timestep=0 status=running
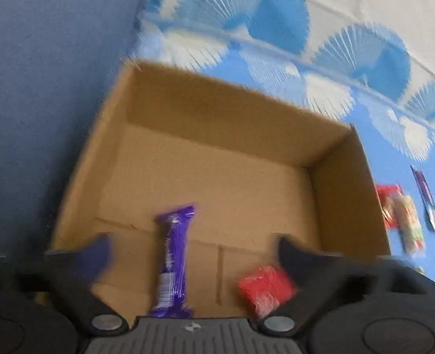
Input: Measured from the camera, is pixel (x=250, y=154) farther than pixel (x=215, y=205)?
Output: yes
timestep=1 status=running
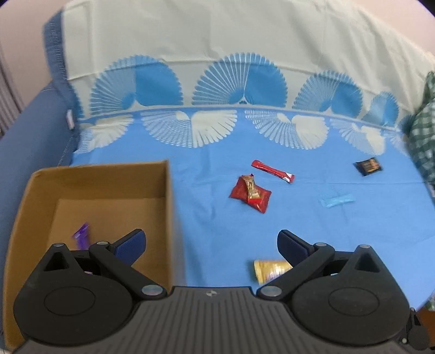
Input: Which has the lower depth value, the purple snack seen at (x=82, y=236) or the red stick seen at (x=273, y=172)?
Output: the purple snack
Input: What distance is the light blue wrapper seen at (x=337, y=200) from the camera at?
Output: 41.3 centimeters
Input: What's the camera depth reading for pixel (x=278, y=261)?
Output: 31.7 centimeters
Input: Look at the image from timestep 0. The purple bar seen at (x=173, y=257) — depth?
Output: 26.6 centimeters
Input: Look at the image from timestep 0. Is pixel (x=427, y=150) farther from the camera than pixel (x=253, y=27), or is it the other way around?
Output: pixel (x=427, y=150)
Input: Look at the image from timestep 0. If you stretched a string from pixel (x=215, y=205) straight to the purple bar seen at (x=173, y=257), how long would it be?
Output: 8.7 centimeters
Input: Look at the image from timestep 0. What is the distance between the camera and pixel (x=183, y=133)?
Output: 35.8 centimeters
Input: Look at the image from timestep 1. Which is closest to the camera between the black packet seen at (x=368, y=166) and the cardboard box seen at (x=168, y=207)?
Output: the cardboard box
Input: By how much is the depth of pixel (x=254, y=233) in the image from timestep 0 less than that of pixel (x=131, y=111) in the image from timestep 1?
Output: 18.8 centimeters
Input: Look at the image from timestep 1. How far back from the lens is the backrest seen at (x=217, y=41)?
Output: 41.2 centimeters
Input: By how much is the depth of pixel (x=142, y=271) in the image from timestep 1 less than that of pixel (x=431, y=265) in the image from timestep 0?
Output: 13.3 centimeters
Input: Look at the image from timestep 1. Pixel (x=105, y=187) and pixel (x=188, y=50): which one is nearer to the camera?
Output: pixel (x=105, y=187)
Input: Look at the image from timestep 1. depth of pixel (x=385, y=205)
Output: 40.4 centimeters
